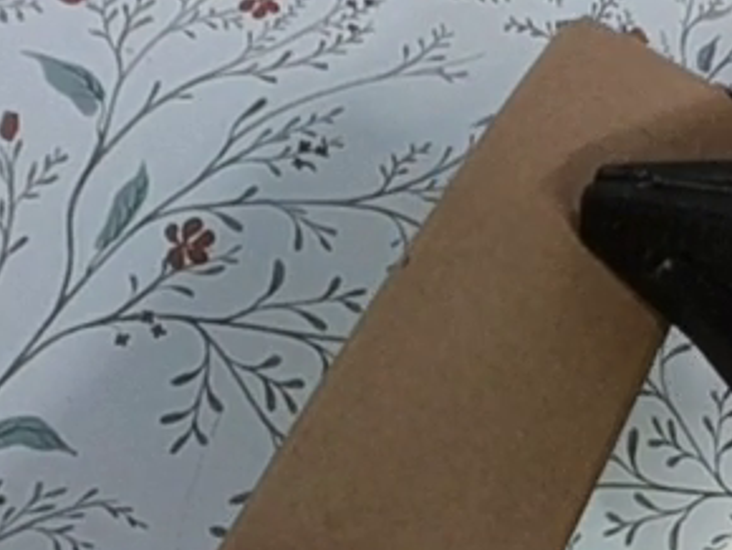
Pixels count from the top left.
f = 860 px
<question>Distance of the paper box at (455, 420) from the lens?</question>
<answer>Roughly 6.0 in from the viewpoint.</answer>
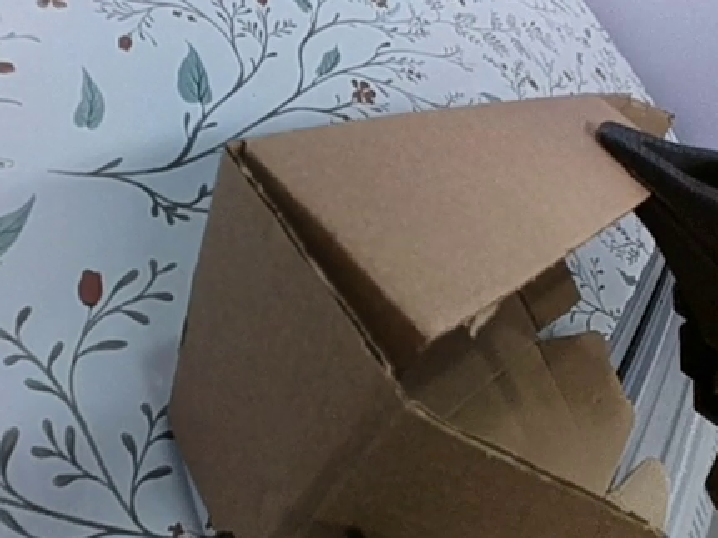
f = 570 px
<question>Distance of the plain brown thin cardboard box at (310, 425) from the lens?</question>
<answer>Roughly 3.6 in from the viewpoint.</answer>
